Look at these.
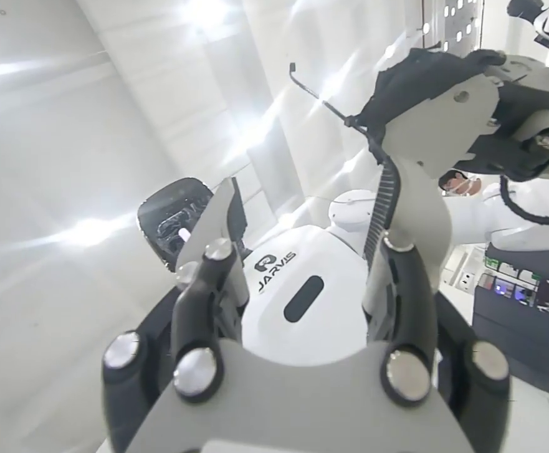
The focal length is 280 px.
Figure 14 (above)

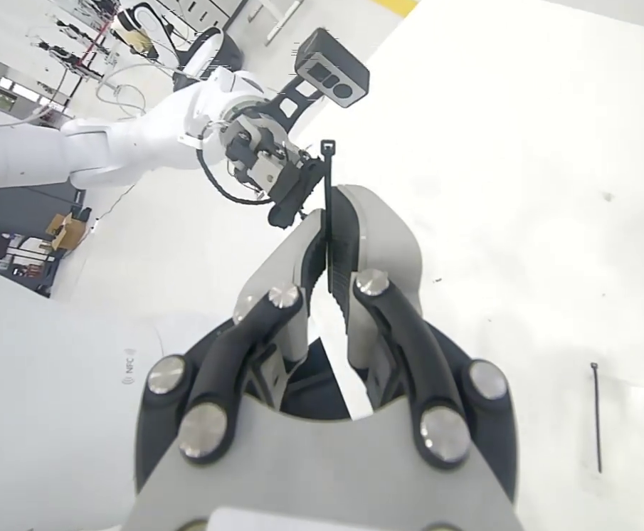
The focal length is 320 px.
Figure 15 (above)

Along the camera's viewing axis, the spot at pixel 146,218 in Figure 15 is 3.08 metres out.
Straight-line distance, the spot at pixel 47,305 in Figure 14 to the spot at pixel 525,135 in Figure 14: 4.72 metres.
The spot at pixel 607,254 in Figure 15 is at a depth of 0.33 metres.
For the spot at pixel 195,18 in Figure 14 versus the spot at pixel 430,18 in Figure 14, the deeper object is the spot at pixel 430,18 in Figure 14.
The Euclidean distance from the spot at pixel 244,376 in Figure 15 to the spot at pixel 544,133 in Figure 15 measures 0.48 metres.
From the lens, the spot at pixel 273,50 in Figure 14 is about 4.61 metres away.
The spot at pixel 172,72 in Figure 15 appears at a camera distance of 2.65 metres.
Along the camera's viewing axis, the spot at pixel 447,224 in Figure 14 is 0.08 metres out.
